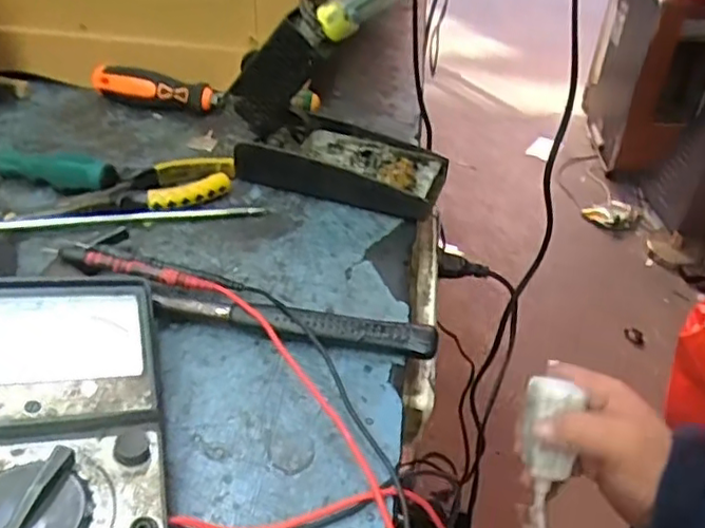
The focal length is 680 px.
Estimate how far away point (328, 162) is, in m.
0.534
